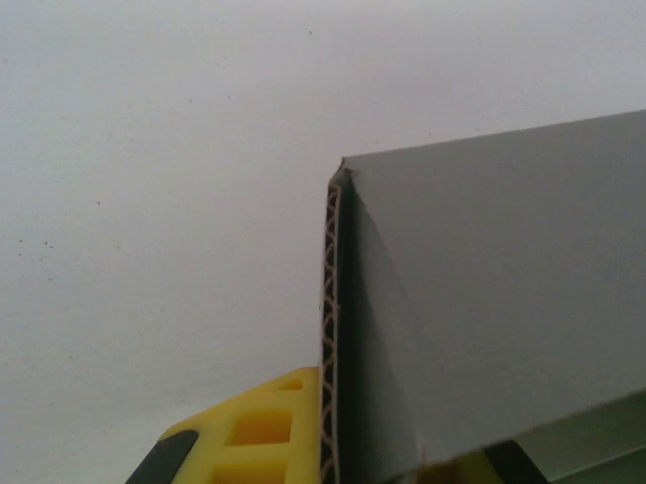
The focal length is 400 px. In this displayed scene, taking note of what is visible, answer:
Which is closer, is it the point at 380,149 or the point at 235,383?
the point at 235,383

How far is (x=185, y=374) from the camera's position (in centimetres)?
16.3

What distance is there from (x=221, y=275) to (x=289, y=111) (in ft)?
0.318

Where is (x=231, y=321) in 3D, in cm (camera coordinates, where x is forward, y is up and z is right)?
(17.3, -3.5, -3.9)

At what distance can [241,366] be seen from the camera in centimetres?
16.7

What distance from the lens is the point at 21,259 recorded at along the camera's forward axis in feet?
0.547

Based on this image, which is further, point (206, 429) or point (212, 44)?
point (212, 44)

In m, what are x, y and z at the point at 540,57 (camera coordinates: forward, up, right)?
(0.262, 0.123, 0.148)

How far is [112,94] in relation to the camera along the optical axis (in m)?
0.200

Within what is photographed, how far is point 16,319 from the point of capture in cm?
15.9

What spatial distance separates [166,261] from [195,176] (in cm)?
4.4

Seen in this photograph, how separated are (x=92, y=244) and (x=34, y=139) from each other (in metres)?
0.061

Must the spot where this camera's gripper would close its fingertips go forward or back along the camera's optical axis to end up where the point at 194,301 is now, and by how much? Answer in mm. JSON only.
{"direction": "forward", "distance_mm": 80}

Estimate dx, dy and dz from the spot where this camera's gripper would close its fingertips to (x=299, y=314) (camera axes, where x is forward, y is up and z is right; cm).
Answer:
(8.6, 0.2, -1.1)

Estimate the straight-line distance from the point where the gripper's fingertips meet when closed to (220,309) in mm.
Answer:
93

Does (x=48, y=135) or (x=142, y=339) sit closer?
(x=142, y=339)

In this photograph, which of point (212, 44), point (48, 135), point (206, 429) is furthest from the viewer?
point (212, 44)

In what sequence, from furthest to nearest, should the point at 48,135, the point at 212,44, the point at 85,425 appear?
the point at 212,44 > the point at 48,135 > the point at 85,425

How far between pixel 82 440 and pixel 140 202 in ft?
0.330

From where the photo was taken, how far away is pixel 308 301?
0.596ft

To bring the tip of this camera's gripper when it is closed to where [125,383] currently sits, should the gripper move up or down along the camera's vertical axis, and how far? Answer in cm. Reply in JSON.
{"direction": "down", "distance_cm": 2.2}

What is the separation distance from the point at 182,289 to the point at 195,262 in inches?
0.53

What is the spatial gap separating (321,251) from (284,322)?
0.038 metres

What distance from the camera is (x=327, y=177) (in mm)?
204

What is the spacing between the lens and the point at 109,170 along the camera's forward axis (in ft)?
0.610

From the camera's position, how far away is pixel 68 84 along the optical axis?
197 millimetres

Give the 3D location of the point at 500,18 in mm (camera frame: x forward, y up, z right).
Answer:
(267, 153, 123)
